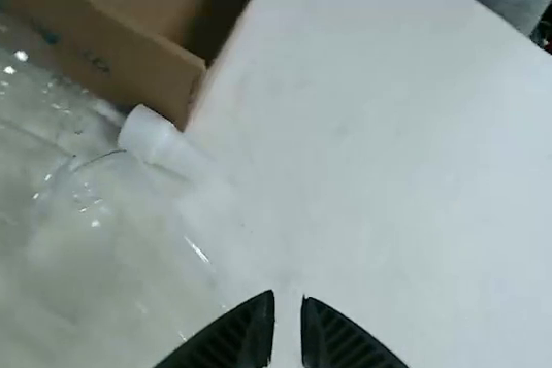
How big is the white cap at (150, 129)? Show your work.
Real span: about 2.2 cm
Opposite edges: (134, 155), (159, 116)
Span in pixels = sqrt((159 - 134)^2 + (155 - 116)^2) = 46 px
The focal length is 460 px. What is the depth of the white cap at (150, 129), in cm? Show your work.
Depth = focal length * real span / span in pixels = 460 * 2.2 / 46 = 22.0 cm
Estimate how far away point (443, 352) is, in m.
0.266
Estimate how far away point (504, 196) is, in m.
0.347
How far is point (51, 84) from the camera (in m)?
0.220
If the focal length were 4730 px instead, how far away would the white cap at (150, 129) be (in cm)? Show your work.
Depth = focal length * real span / span in pixels = 4730 * 2.2 / 46 = 226.2 cm
